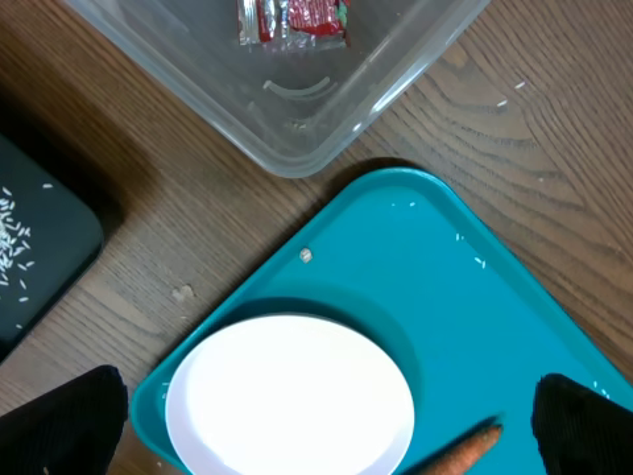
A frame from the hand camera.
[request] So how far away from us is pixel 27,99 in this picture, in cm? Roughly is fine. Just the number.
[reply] 27
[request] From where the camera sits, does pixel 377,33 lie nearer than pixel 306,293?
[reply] Yes
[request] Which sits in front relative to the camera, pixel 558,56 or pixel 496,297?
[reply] pixel 558,56
